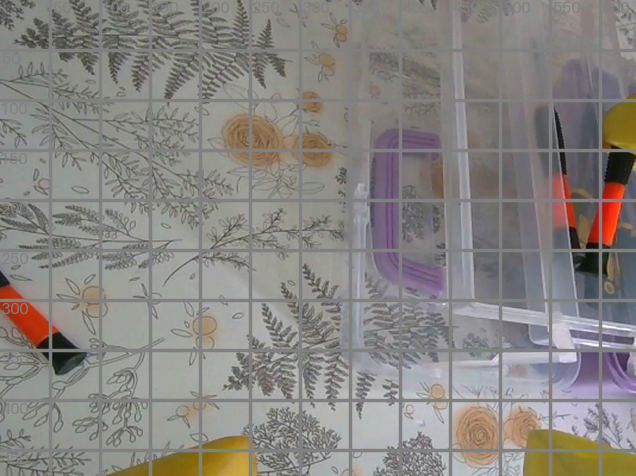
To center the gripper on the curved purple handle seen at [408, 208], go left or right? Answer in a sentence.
Aligning the TCP with the curved purple handle seen at [408, 208] requires a shift to the right.

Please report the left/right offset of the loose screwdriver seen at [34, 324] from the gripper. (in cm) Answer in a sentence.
The lateral offset of the loose screwdriver seen at [34, 324] from the gripper fingertips is 16.9 centimetres to the left.

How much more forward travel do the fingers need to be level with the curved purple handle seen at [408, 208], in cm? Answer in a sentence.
The approach depth from the fingertips to the curved purple handle seen at [408, 208] is about 26.9 centimetres.

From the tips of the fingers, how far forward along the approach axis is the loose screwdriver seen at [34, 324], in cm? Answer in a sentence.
The remaining forward travel before the fingers are even with the loose screwdriver seen at [34, 324] is 12.0 centimetres.

